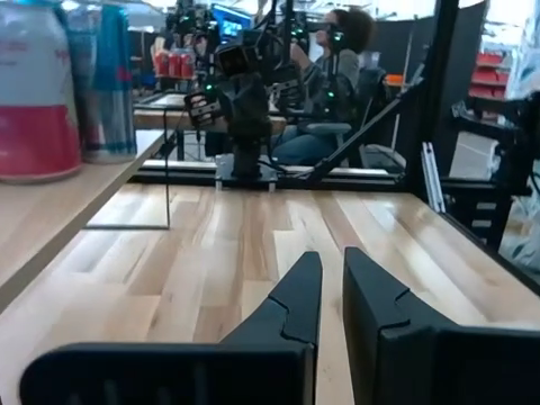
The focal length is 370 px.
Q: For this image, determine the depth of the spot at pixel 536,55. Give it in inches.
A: 94.9 inches
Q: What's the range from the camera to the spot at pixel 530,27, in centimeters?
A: 250.6 centimeters
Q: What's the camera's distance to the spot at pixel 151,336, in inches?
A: 13.5 inches
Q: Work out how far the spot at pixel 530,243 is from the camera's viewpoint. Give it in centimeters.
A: 235.7 centimeters
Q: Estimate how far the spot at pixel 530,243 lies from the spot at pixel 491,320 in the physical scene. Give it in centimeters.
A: 250.1 centimeters
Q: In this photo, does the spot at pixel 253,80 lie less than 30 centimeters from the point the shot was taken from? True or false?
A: false
